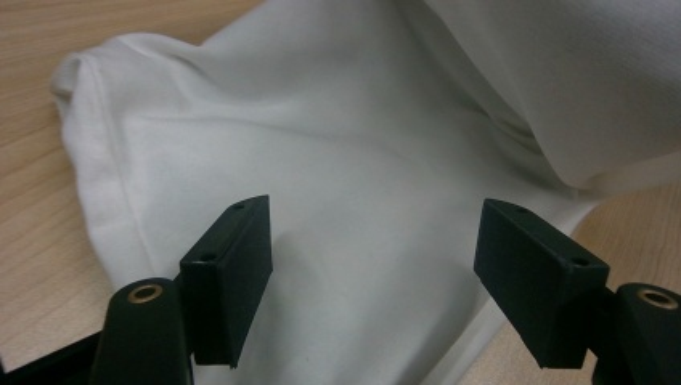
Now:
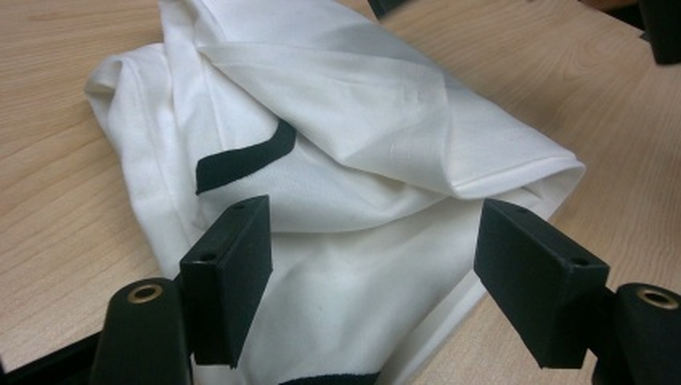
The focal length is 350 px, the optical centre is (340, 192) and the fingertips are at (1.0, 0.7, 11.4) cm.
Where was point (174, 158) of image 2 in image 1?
[141, 173]
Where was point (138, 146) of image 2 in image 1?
[97, 162]
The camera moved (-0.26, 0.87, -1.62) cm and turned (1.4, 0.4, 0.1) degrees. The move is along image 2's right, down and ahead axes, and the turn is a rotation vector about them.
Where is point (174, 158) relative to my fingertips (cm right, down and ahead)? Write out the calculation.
In image 1: (141, 173)
Lens distortion: small
With the camera's turn undone = (141, 173) rotated by (-1.4, -0.4, -0.1) degrees = (138, 182)
Shift in x = 138 − 174 = -36 px
Pixels from centre = 138 − 340 = -202 px
Depth = (focal length × move right − pixels from centre × move ahead) / shift = (350 × (-0.26) − (-202) × (-1.62)) / (-36) = (-91 − 327.24) / (-36) = -418.24 / (-36) = 11.6 cm
Right of the camera = (x − centre x) × depth / focal length = (174 − 340) × 11.6 / 350 = -5.5 cm
Down from the camera = (y − centre y) × depth / focal length = (158 − 192) × 11.6 / 350 = -1.1 cm
From the fingertips = (right, down, depth) − fingertips = (-5.5, -1.1, 11.6) − (1.0, 0.7, 11.4) = (-6.5, -1.8, 0.2) cm
Between the fingers? no
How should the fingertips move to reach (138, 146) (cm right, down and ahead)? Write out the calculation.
In image 1: (97, 162)
Lens distortion: small
With the camera's turn undone = (97, 162) rotated by (-1.4, -0.4, -0.1) degrees = (94, 171)
Shift in x = 94 − 138 = -44 px
Pixels from centre = 94 − 340 = -246 px
Depth = (focal length × move right − pixels from centre × move ahead) / shift = (350 × (-0.26) − (-246) × (-1.62)) / (-44) = (-91 − 398.52) / (-44) = -489.52 / (-44) = 11.1 cm
Right of the camera = (x − centre x) × depth / focal length = (138 − 340) × 11.1 / 350 = -6.4 cm
Down from the camera = (y − centre y) × depth / focal length = (146 − 192) × 11.1 / 350 = -1.5 cm
From the fingertips = (right, down, depth) − fingertips = (-6.4, -1.5, 11.1) − (1.0, 0.7, 11.4) = (-7.4, -2.2, -0.3) cm
Between the fingers? no
